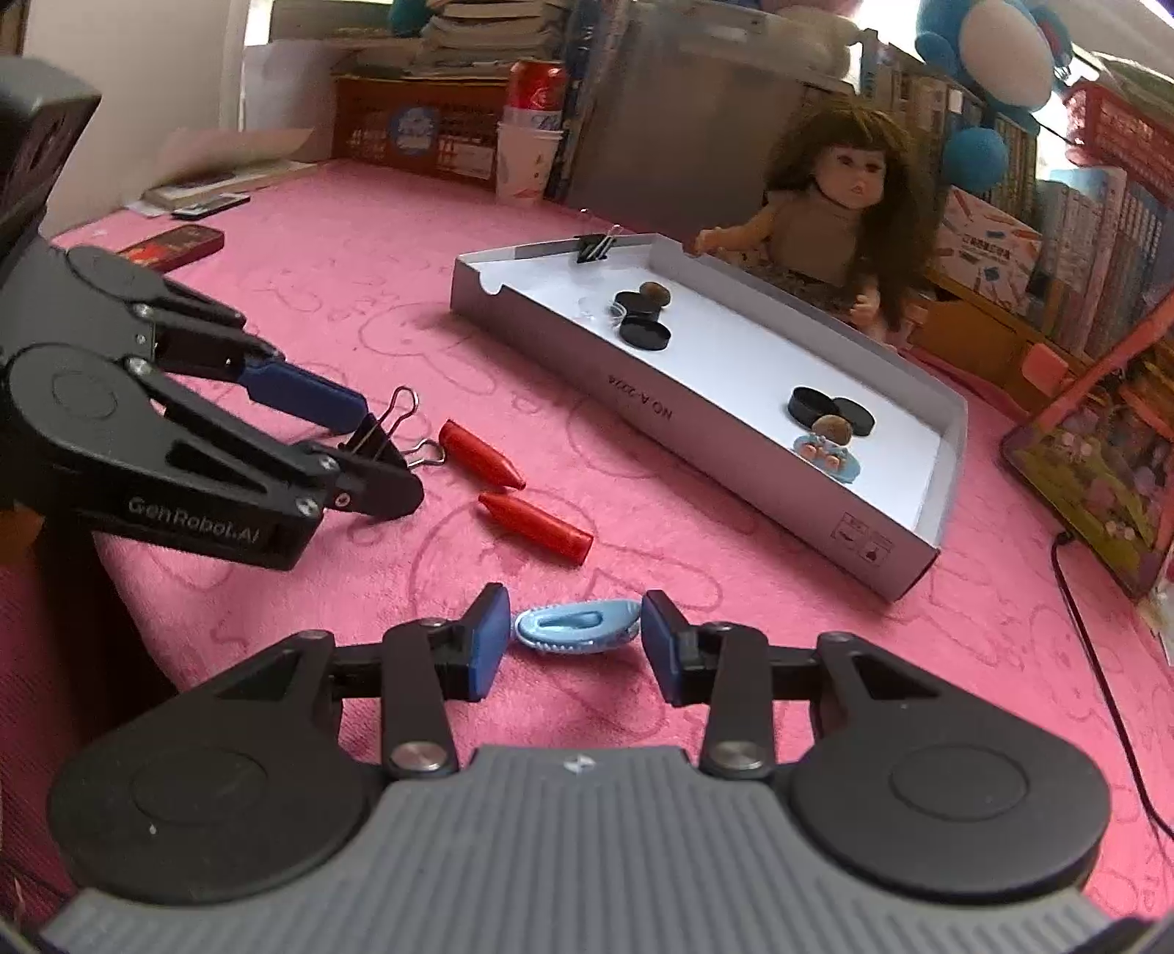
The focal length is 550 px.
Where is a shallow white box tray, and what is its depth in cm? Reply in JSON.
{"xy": [743, 356], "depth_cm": 36.4}
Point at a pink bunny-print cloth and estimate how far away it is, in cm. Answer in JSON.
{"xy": [336, 263], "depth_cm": 36.9}
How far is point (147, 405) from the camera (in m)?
0.100
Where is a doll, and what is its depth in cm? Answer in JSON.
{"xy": [837, 236], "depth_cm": 43.3}
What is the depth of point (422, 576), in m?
0.179
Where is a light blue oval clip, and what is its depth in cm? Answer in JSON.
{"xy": [601, 624], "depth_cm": 15.8}
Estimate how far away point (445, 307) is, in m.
0.335
